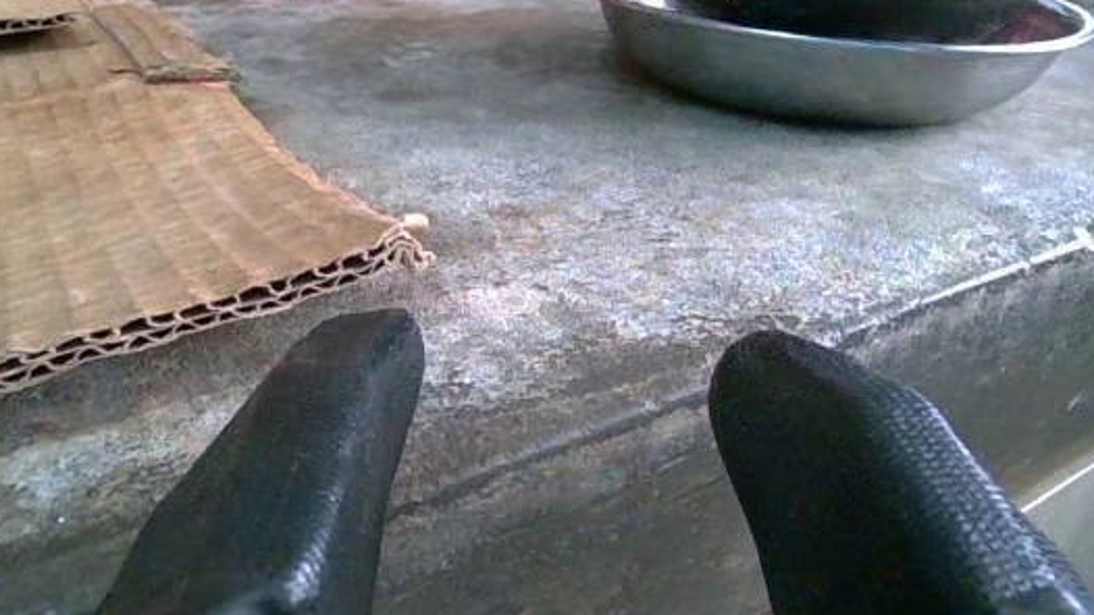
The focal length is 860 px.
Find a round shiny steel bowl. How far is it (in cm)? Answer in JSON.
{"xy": [872, 82], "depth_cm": 23.5}
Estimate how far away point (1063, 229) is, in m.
0.201
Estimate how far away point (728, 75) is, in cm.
25.3
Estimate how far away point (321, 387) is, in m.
0.079
